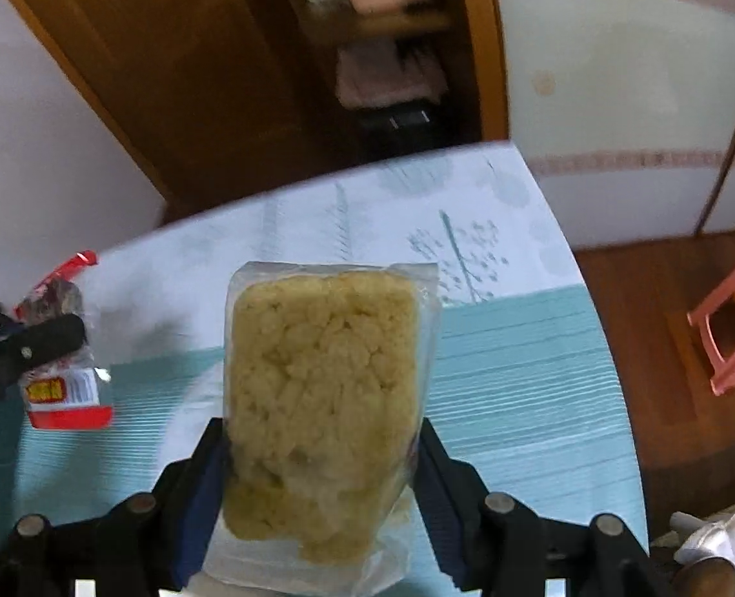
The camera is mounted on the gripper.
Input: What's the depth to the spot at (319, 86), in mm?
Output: Roughly 1225 mm from the viewpoint.
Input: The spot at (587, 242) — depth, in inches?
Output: It's about 40.4 in away.
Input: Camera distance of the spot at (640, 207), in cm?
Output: Depth: 89.6 cm.
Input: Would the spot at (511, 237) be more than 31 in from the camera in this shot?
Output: No.
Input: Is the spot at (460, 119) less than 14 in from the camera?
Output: No.
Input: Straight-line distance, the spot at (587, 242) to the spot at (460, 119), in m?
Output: Roughly 0.524 m in a straight line.
